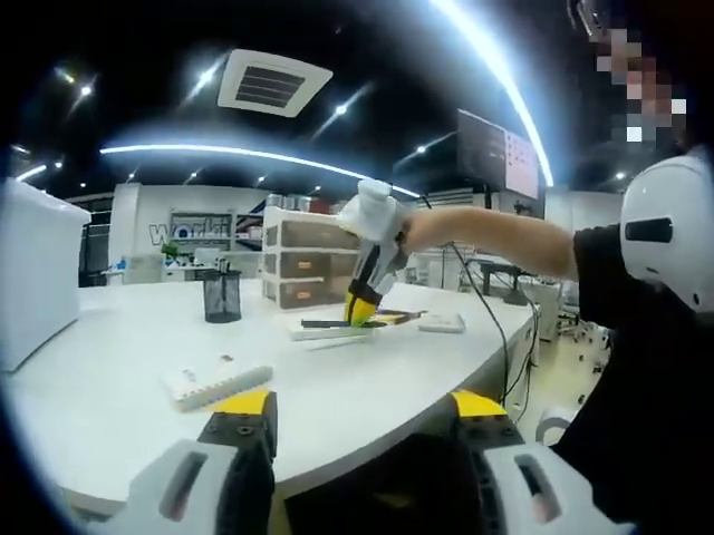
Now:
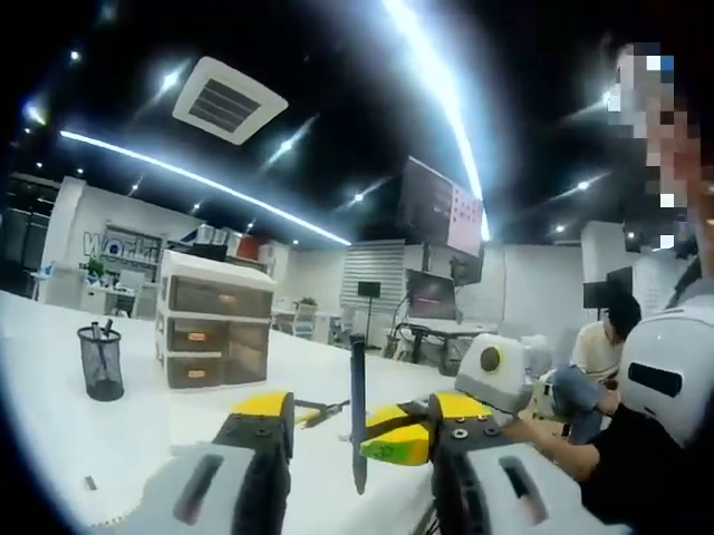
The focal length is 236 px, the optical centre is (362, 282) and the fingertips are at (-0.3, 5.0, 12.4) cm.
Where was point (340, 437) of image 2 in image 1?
[421, 328]
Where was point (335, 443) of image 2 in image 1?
[417, 332]
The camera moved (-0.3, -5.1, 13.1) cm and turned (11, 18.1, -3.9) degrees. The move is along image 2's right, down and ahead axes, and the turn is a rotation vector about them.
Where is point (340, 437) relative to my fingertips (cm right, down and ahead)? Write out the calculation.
Match in image 1: (421, 328)
Lens distortion: too large to triangulate
Estimated depth ≈ 28.2 cm
Right of the camera ≈ -3.0 cm
Down from the camera ≈ 22.1 cm
From the fingertips = (right, down, depth) - fingertips = (-3.0, 22.1, 28.2) - (-0.3, 5.0, 12.4) = (-2.7, 17.1, 15.8) cm
Between the fingers? no
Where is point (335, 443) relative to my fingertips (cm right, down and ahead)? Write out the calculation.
Match in image 1: (417, 332)
Lens distortion: too large to triangulate
Estimated depth ≈ 26.8 cm
Right of the camera ≈ -3.7 cm
Down from the camera ≈ 22.1 cm
From the fingertips = (right, down, depth) - fingertips = (-3.7, 22.1, 26.8) - (-0.3, 5.0, 12.4) = (-3.4, 17.1, 14.4) cm
Between the fingers? no
